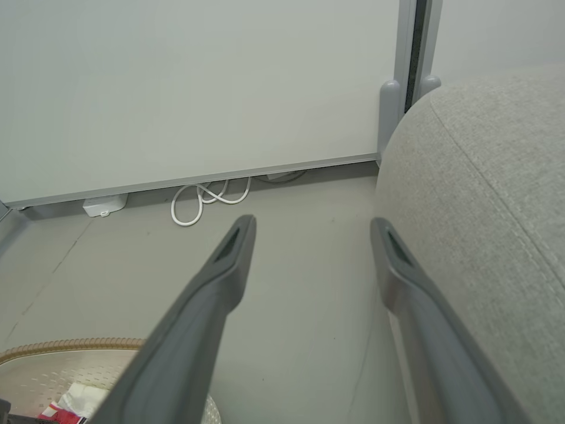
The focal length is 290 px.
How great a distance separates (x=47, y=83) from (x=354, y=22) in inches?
22.33

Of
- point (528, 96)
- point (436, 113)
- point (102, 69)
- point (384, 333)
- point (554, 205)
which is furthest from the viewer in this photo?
point (102, 69)

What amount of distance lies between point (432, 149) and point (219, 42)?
43.6cm

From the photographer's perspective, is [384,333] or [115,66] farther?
[115,66]

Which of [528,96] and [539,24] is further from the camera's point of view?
[539,24]

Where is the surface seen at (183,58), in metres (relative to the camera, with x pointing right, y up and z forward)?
(-0.175, 0.272, 0.522)

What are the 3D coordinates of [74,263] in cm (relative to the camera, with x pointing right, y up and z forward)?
(-45.6, -11.3, 67.1)

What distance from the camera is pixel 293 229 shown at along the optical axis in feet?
2.068

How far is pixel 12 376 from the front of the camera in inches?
13.96

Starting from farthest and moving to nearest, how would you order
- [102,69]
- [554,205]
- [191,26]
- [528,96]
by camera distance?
[102,69]
[191,26]
[528,96]
[554,205]

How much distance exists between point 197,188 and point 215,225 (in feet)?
0.549

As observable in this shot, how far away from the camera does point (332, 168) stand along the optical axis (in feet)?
2.512

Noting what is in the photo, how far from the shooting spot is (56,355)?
0.350m

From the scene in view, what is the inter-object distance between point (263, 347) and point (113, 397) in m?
0.442

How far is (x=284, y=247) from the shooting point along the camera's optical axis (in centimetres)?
60.0

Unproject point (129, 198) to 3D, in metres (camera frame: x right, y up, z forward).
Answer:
(-0.411, 0.037, 0.817)

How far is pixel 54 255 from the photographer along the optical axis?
70.0 cm

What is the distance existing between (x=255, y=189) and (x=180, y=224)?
197 mm

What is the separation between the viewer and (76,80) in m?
0.551

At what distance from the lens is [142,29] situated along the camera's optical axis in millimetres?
491

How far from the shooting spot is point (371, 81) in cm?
54.3

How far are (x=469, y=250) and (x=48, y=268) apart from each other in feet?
2.677

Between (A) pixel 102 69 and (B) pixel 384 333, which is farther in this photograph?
(A) pixel 102 69
